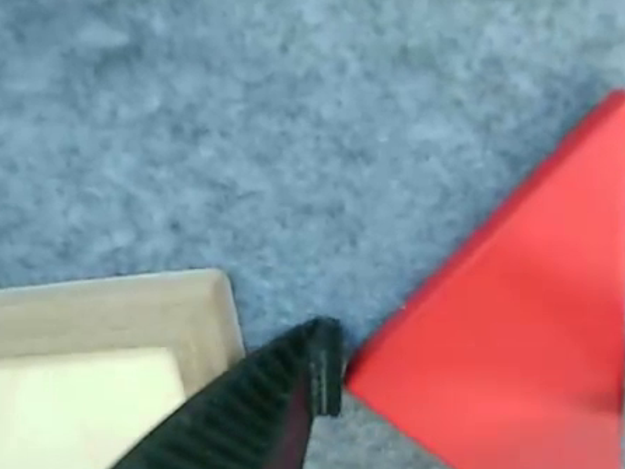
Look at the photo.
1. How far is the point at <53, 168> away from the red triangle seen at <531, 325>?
8.7 cm.
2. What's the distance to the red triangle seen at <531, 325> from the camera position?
10.4 cm.
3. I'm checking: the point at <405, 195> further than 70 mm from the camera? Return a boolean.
True
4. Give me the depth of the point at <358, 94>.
10.3 cm.
